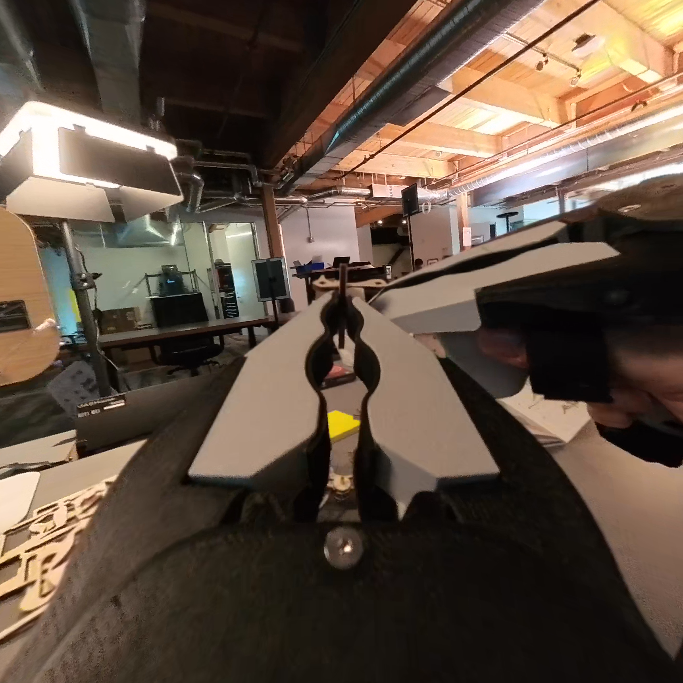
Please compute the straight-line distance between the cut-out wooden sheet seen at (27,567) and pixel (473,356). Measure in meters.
0.415
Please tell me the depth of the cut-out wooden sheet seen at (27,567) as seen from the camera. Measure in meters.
0.297
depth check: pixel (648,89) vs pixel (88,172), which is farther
pixel (648,89)
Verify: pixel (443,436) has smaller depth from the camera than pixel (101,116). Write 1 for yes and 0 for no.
1
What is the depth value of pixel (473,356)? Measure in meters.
0.133
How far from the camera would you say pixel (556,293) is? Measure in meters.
0.093
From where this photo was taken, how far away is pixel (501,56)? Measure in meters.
3.765
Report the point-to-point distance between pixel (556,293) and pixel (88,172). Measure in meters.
0.623
